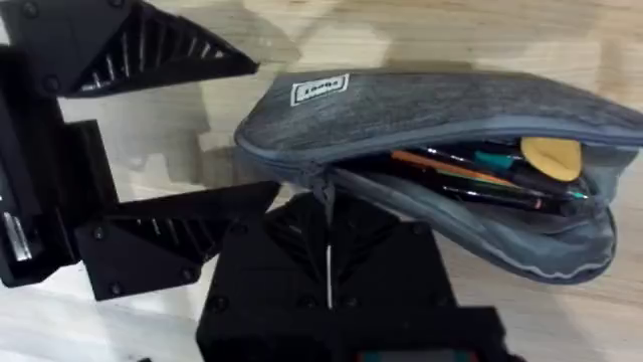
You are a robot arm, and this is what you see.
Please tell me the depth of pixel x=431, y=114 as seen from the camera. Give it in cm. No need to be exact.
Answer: Maybe 17 centimetres.
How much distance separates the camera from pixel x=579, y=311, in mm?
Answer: Approximately 282 millimetres.
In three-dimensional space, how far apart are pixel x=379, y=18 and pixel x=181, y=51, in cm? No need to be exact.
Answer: It comes to 14 centimetres.
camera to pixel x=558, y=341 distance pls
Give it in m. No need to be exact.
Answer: Its depth is about 0.29 metres.
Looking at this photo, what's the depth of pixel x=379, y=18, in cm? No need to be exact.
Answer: Close to 25 centimetres.
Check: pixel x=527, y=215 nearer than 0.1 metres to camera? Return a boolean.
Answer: False
